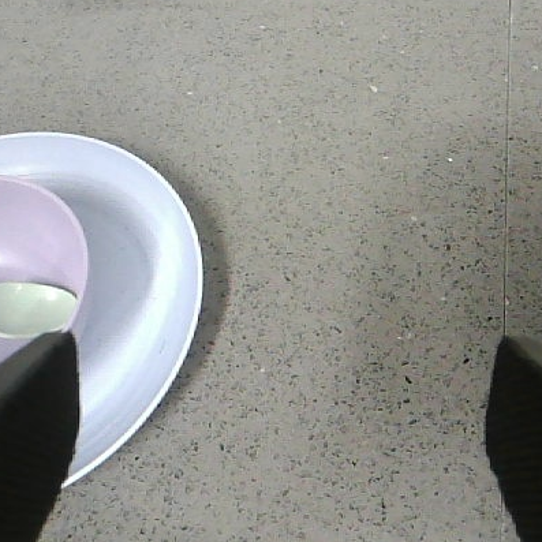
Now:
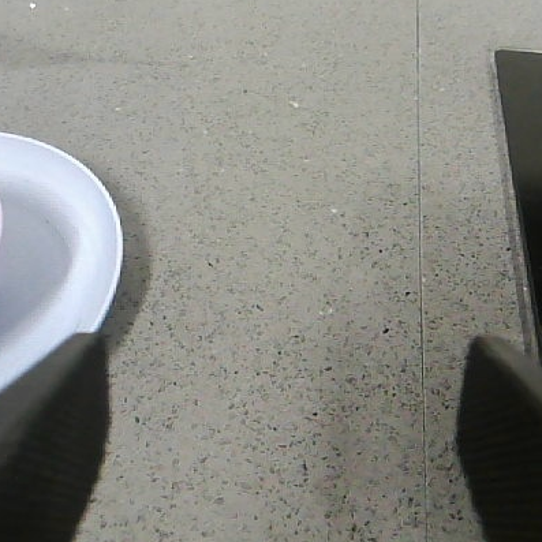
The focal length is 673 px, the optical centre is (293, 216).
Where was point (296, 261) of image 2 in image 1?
[375, 277]
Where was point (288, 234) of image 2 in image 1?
[366, 245]
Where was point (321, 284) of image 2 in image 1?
[400, 305]
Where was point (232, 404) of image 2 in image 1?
[312, 435]
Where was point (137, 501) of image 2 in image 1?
[224, 531]
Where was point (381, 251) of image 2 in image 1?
[463, 268]
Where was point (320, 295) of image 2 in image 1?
[398, 317]
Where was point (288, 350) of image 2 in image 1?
[367, 378]
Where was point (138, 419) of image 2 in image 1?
[223, 446]
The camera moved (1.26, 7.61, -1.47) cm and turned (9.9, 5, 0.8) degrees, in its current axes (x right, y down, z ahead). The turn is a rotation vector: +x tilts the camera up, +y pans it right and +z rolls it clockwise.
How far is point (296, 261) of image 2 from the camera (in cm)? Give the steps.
Same point in image 1: (375, 277)
Lens distortion: small
With the camera's turn undone = (375, 277) rotated by (-9.9, -5, -0.8) degrees = (319, 396)
Disparity in y = 396 - 261 = 135 px
Pixels from centre = 396 - 216 = 180 px
Depth = (focal length · move down - pixels from centre · move ahead) / disparity = (673 · 7.61 - 180 · (-1.47)) / 135 = (5121.53 - (-264.6)) / 135 = 5386.13 / 135 = 39.9 cm
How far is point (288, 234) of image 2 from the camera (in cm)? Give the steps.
Same point in image 1: (366, 245)
Lens distortion: small
With the camera's turn undone = (366, 245) rotated by (-9.9, -5, -0.8) degrees = (309, 362)
Disparity in y = 362 - 234 = 128 px
Pixels from centre = 362 - 216 = 146 px
Depth = (focal length · move down - pixels from centre · move ahead) / disparity = (673 · 7.61 - 146 · (-1.47)) / 128 = (5121.53 - (-214.62)) / 128 = 5336.15 / 128 = 41.7 cm
